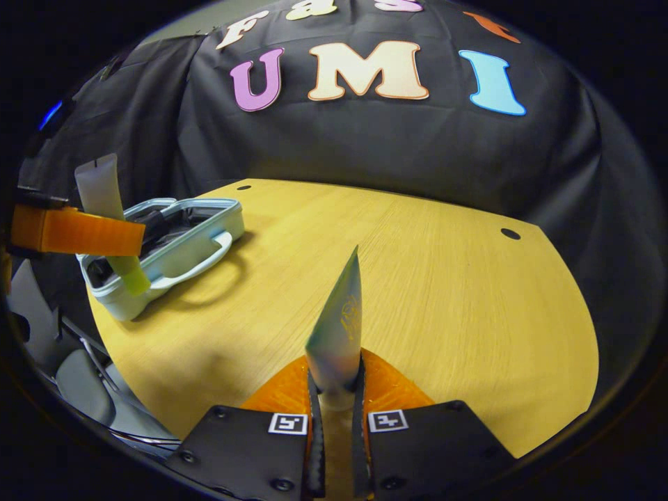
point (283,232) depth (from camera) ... 452 mm
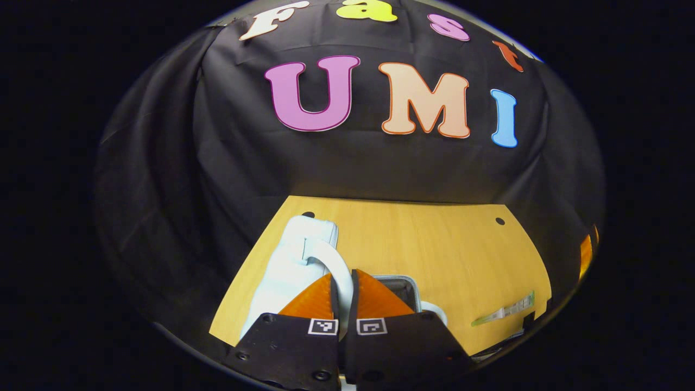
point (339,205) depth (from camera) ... 693 mm
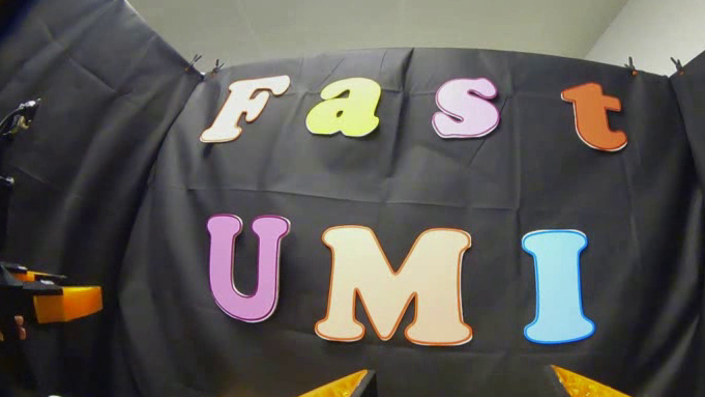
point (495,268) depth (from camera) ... 686 mm
